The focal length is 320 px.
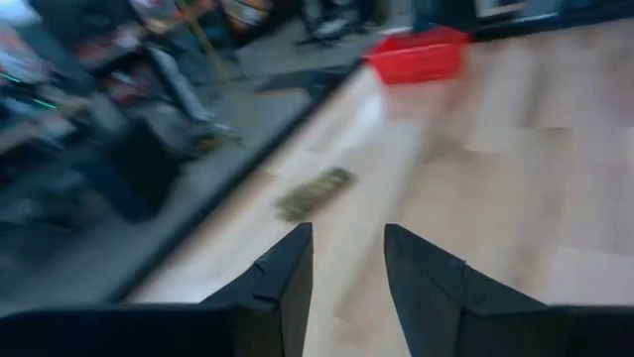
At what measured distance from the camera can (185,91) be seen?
320.3 centimetres

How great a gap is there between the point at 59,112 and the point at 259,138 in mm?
1402

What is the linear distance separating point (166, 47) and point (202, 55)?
92.8 cm

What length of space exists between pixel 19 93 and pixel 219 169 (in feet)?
4.525

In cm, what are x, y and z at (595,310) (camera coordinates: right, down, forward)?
(3.1, 1.5, 3.5)

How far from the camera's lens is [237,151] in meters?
2.563

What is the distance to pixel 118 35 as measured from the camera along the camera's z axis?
8.393 ft

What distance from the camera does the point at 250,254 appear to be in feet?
1.112

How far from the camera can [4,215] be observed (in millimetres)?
2290

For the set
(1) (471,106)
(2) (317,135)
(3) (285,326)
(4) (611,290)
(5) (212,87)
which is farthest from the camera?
(5) (212,87)

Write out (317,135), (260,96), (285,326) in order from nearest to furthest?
(285,326) < (317,135) < (260,96)

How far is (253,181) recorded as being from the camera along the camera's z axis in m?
0.456

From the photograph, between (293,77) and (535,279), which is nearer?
(535,279)

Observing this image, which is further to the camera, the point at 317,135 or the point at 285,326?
the point at 317,135

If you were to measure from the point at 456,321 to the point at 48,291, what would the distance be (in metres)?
2.535

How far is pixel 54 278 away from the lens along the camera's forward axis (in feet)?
6.551

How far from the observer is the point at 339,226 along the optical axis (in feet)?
1.069

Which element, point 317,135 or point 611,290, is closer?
point 611,290

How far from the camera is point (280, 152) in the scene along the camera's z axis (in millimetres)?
500

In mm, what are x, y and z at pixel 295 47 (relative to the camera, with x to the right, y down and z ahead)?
(-303, -1825, 4472)

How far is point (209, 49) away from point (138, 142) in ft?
7.219

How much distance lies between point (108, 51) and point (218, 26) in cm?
185.3

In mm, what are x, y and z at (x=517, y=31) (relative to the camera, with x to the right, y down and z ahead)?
(334, -245, 528)
